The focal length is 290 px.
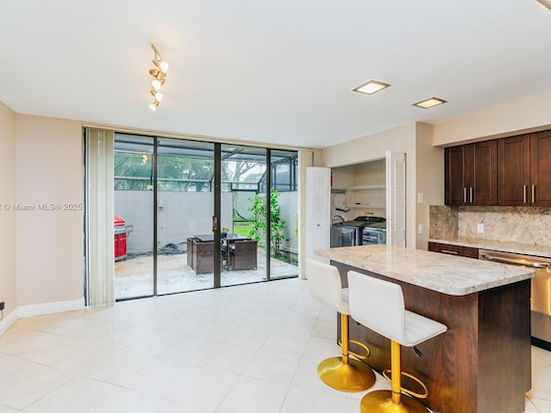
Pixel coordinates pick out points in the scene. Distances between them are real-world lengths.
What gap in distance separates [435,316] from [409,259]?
496 millimetres

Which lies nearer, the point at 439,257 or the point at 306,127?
the point at 439,257

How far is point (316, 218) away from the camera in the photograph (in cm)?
508

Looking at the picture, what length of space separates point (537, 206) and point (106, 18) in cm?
420

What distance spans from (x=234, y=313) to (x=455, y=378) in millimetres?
2451

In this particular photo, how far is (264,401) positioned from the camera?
2016 mm

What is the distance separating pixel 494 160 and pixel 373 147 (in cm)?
146

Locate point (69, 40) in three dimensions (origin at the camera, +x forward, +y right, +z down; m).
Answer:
(1.88, -1.34, -1.08)

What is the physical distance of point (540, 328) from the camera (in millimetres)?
2795

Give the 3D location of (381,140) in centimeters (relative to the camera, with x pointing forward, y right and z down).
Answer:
(417, 151, -94)

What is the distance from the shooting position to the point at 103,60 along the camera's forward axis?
84.2 inches

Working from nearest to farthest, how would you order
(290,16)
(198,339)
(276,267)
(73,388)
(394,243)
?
(290,16) < (73,388) < (198,339) < (394,243) < (276,267)

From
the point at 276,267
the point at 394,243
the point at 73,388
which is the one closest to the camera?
the point at 73,388

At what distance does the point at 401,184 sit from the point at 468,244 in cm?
101

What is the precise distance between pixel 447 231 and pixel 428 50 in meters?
2.77

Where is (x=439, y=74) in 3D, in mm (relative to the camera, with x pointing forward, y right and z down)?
(2404, 1335, -1080)

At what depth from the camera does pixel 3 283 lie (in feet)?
10.1

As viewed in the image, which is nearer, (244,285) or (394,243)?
(394,243)

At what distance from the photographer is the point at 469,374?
5.63ft

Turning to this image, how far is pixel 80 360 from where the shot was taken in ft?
8.21

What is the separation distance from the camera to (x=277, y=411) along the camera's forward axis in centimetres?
192

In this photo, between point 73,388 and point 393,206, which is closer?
point 73,388

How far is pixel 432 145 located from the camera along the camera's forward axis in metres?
3.88
